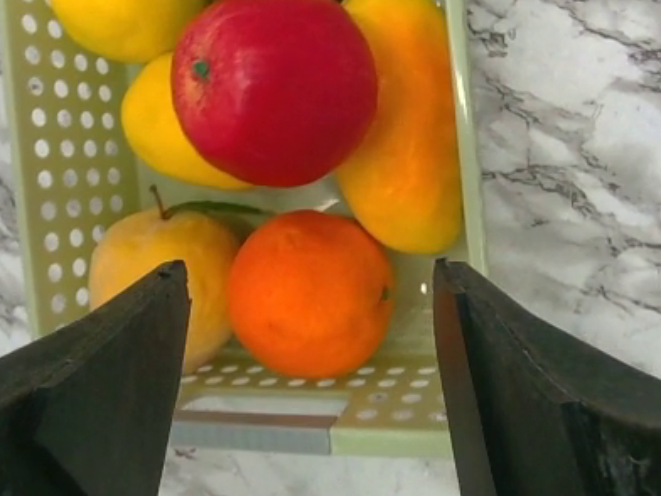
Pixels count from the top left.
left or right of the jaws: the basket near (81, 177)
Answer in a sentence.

That's left.

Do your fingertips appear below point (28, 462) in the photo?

No.

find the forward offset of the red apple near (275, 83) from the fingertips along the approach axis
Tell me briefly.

About 9 cm, forward only.

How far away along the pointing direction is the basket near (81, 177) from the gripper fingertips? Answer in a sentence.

It's 14 cm.

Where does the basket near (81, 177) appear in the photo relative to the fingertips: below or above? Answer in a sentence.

In the photo, the basket near (81, 177) is above the fingertips.

